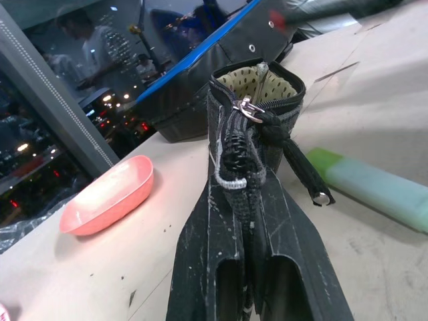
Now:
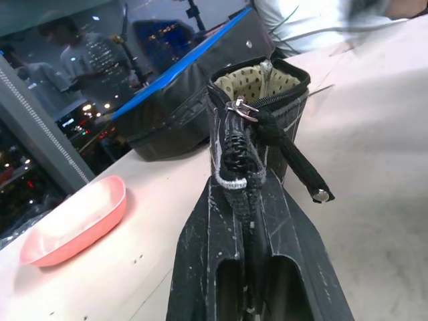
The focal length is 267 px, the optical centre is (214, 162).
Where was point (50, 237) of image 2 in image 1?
[84, 211]
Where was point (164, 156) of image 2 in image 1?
[188, 137]
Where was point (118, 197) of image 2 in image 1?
[146, 175]
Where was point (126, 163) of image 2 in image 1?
[151, 144]
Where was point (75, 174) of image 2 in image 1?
[101, 159]
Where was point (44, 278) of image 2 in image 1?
[81, 246]
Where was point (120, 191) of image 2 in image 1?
[147, 169]
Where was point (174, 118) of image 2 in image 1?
[198, 98]
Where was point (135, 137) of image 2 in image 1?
[160, 118]
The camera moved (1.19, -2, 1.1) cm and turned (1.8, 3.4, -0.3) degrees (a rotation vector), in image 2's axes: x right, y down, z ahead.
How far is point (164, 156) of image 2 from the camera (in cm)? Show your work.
Same point in image 1: (188, 137)
Lens distortion: small
Corrected for the turn = (188, 137) rotated by (-1.8, -3.4, 0.3) degrees = (172, 145)
Shift in y = 145 − 156 = -11 px
Pixels from centre = 145 − 162 = -17 px
Depth = (focal length × move down − pixels from centre × move ahead) / shift = (267 × (-2) − (-17) × 1.1) / (-11) = (-534 − (-18.7)) / (-11) = -515.3 / (-11) = 46.8 cm
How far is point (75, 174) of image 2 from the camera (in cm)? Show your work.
Same point in image 1: (101, 159)
Lens distortion: small
Corrected for the turn = (101, 159) rotated by (-1.8, -3.4, 0.3) degrees = (82, 167)
Shift in x = 82 − 75 = 7 px, too small to triangulate
Estimated depth ≈ 79.0 cm
